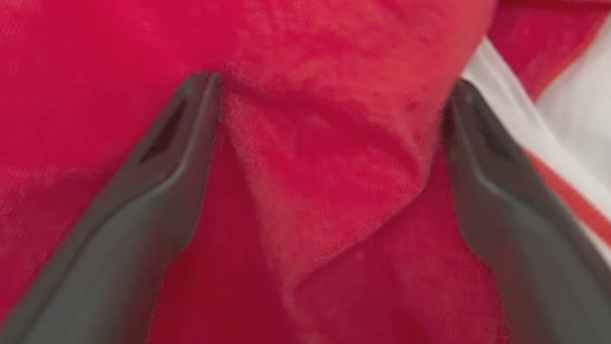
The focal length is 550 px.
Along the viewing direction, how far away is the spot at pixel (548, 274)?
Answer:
The photo places the spot at pixel (548, 274) at a depth of 7.2 cm.
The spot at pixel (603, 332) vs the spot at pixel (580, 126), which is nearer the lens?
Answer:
Between the spot at pixel (603, 332) and the spot at pixel (580, 126), the one that comes first in depth is the spot at pixel (603, 332).
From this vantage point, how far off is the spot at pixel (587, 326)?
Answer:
The camera sees the spot at pixel (587, 326) at a depth of 6.6 cm.
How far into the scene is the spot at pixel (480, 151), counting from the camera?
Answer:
The distance between the camera and the spot at pixel (480, 151) comes out to 8.6 cm.
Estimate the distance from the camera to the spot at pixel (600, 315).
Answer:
The distance between the lens and the spot at pixel (600, 315) is 6.6 cm.
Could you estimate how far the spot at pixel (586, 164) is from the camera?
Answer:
The spot at pixel (586, 164) sits 8.9 cm from the camera.
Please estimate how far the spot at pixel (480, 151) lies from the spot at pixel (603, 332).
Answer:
The direct distance between the spot at pixel (480, 151) and the spot at pixel (603, 332) works out to 3.0 cm.
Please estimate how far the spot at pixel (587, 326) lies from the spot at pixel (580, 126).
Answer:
As the crow flies, the spot at pixel (587, 326) to the spot at pixel (580, 126) is 3.6 cm.
